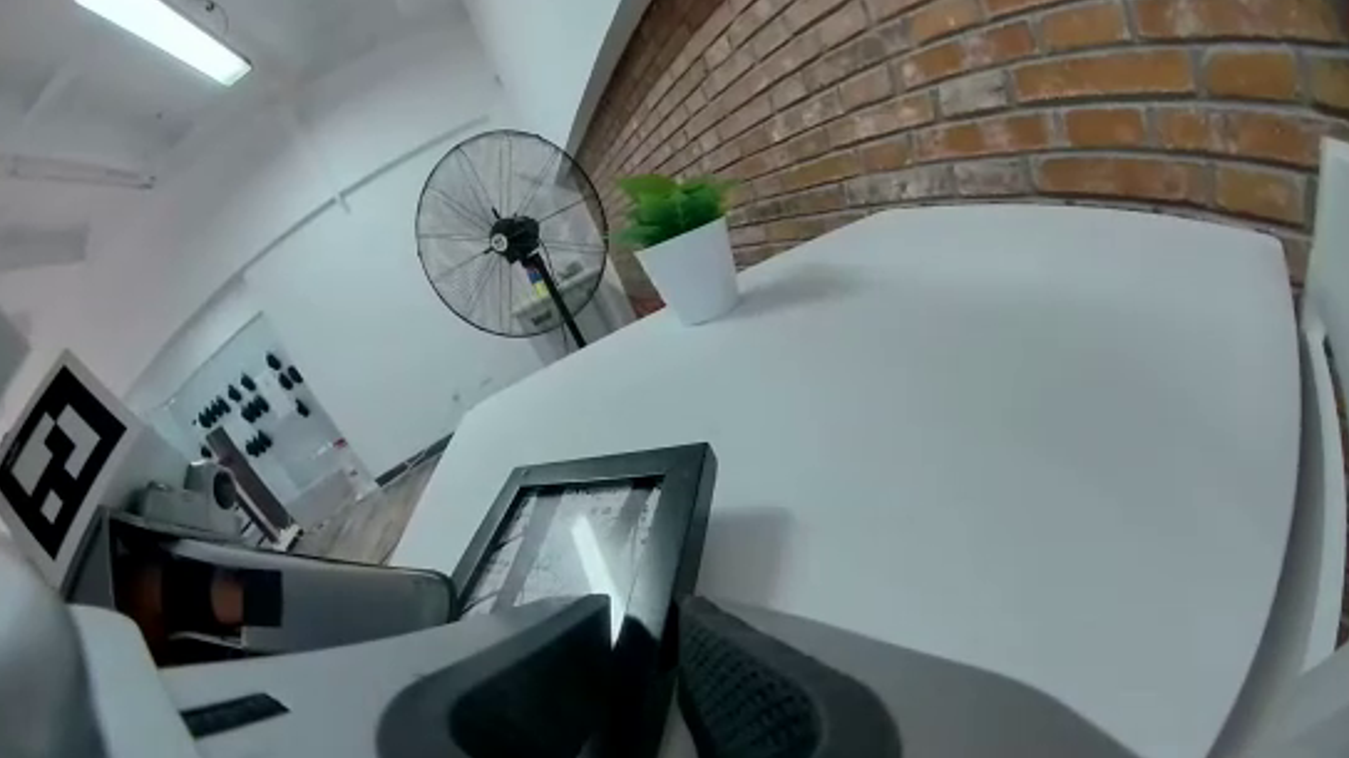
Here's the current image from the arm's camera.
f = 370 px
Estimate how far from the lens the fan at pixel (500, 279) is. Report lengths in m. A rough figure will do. Around 1.39 meters.
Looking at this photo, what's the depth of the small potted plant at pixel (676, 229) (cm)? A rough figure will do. It's 36 centimeters away.
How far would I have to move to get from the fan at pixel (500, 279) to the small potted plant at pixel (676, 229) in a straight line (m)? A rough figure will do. Estimated: 1.23 meters.
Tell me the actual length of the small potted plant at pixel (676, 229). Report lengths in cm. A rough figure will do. Best guess, 15 centimeters.
